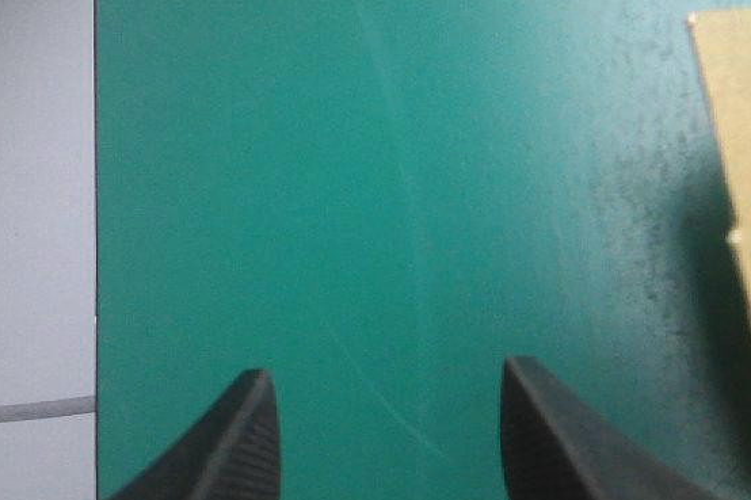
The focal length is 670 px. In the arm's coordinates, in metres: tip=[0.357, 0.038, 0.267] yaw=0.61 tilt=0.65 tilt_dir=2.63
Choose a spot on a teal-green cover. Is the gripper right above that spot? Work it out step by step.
Teal-green cover: pixel (393, 170)
Spot straight below the gripper: (520, 390)
Offset right in the picture ≈ -0.057 m
Offset up in the picture ≈ 0.113 m
Picture right, in the arm's axes = (cos(yaw), sin(yaw)) = (cos(0.61), sin(0.61)) = (0.820, 0.573)
Picture up, in the arm's axes = (-sin(yaw), cos(yaw)) = (-0.573, 0.820)
Move = offset right * picture right + offset up * picture up = -0.057 * (0.820, 0.573) + 0.113 * (-0.573, 0.820) = (-0.111, 0.060) m
New position = tip + move = (0.357, 0.038) + (-0.111, 0.060) = (0.246, 0.098) m
Distance to move = sqrt((-0.111)^2 + 0.060^2) = 0.126 m
Lined up (within 0.02 m)? 0.126 >= 0.02, so no
